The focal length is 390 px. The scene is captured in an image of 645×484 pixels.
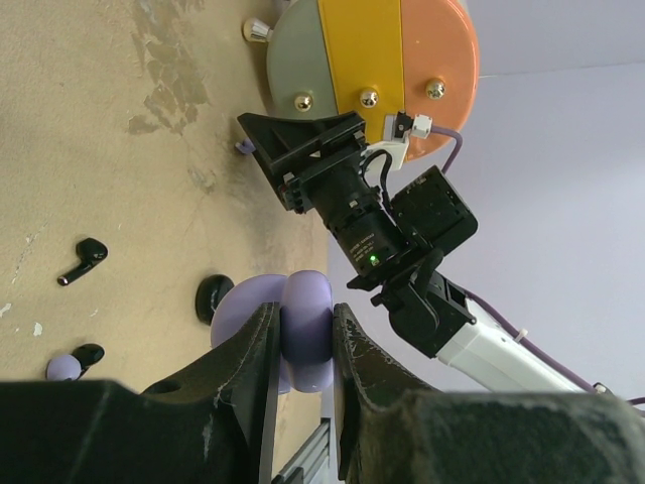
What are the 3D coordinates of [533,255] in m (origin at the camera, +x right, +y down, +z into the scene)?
(0.406, 0.020, 0.768)

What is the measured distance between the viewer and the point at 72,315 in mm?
229

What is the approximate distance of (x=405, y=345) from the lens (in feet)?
2.589

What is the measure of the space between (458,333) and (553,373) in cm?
10.4

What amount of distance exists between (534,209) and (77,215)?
30.91 inches

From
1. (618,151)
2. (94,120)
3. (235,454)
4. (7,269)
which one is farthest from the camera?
(618,151)

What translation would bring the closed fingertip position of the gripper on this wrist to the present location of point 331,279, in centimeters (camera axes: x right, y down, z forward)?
(1.5, 4.8, 69.0)

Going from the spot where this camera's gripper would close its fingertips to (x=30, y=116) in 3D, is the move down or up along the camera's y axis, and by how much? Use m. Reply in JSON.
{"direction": "up", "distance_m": 0.092}

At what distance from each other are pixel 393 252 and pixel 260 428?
0.903ft

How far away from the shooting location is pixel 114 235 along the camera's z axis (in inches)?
10.22

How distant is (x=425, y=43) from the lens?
1.311 ft

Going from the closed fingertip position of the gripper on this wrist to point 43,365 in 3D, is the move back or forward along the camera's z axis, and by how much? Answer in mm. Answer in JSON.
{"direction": "forward", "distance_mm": 64}

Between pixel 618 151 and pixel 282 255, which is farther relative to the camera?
pixel 618 151

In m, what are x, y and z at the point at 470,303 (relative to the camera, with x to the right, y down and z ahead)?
(0.142, 0.057, 0.389)

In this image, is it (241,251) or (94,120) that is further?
(241,251)

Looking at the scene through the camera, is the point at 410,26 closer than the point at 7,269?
No

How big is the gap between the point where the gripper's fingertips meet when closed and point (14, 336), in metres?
0.160

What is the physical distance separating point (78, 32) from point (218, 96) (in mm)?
162

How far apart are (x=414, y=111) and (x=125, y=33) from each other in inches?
12.21

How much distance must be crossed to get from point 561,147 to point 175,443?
90.9cm

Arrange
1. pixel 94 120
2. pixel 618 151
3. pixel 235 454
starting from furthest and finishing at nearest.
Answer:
1. pixel 618 151
2. pixel 94 120
3. pixel 235 454

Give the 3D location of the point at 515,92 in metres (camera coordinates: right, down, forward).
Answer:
(0.394, -0.321, 0.814)

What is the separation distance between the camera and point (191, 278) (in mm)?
348

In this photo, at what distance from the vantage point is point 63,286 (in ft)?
0.732

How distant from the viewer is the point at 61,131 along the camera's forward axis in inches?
8.68

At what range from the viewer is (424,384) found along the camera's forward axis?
0.257 feet

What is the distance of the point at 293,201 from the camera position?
402 mm
